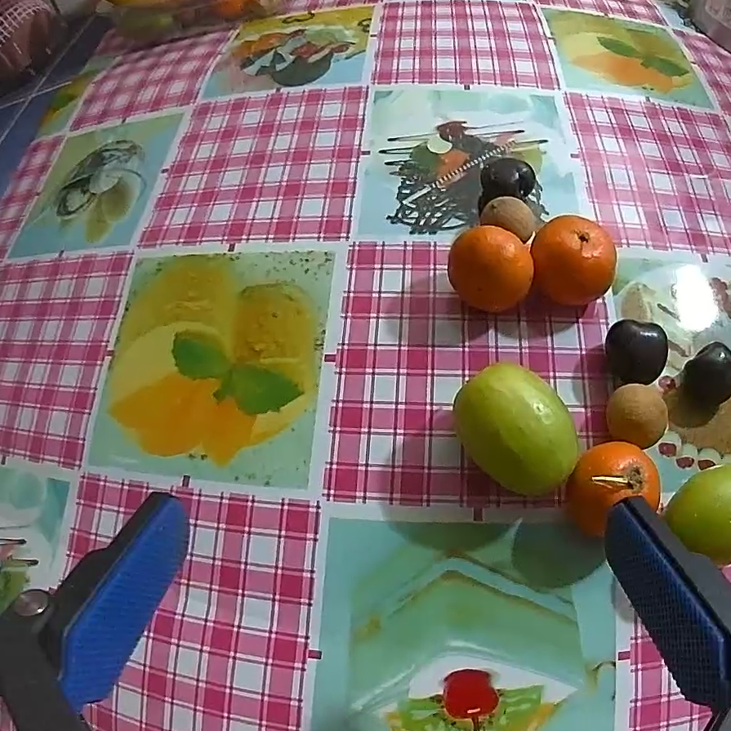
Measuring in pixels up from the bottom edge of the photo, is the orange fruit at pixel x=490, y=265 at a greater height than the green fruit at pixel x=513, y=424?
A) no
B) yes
B)
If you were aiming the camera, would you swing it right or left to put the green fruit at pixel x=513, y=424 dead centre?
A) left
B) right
B)
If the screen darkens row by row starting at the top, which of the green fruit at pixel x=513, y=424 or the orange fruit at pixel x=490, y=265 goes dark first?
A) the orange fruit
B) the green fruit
A)
